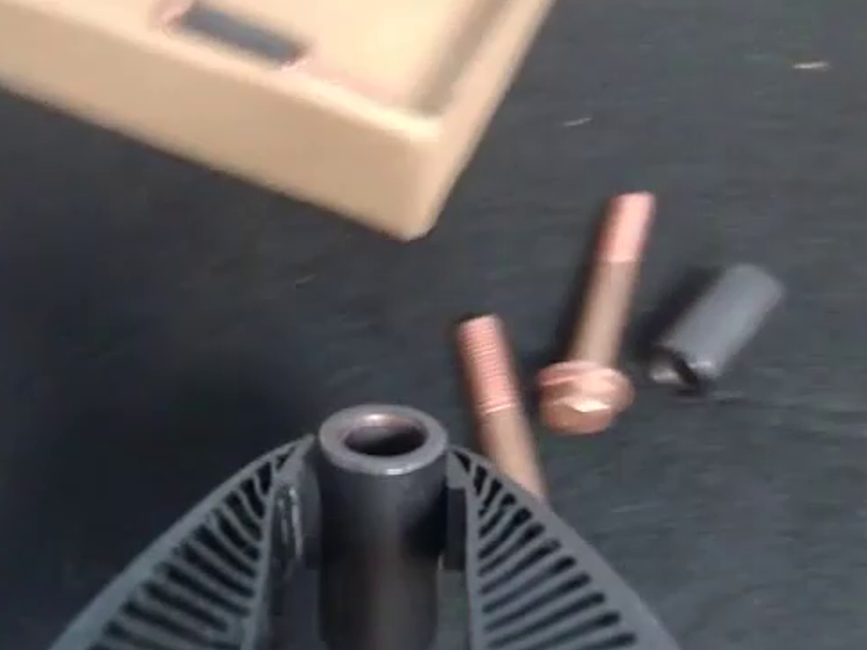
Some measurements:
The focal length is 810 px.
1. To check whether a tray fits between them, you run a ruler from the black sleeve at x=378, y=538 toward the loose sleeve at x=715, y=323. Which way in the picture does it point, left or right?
right
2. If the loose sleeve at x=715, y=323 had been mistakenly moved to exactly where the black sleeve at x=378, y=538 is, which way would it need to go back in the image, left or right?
right
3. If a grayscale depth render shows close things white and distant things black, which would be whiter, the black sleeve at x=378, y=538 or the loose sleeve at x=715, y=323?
the black sleeve
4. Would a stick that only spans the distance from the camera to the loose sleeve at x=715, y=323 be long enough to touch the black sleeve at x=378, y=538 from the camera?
yes
